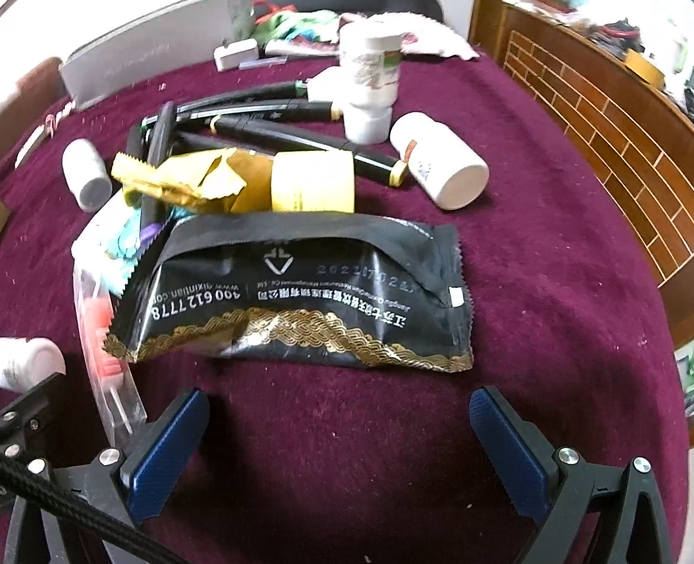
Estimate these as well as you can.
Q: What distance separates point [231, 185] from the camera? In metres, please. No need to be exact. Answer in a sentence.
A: Point [231, 185] is at a depth of 0.10 m.
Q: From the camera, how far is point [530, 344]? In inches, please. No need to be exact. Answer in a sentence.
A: In this image, the depth of point [530, 344] is roughly 5 in.
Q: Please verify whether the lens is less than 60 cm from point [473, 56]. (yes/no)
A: yes
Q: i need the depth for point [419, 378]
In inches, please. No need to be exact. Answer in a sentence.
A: From the lens, point [419, 378] is about 5 in away.
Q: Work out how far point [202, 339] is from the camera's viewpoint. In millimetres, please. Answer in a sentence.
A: Looking through the camera, point [202, 339] is about 110 mm away.
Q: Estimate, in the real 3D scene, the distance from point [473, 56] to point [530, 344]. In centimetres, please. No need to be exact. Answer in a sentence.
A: The direct distance between point [473, 56] and point [530, 344] works out to 41 cm.
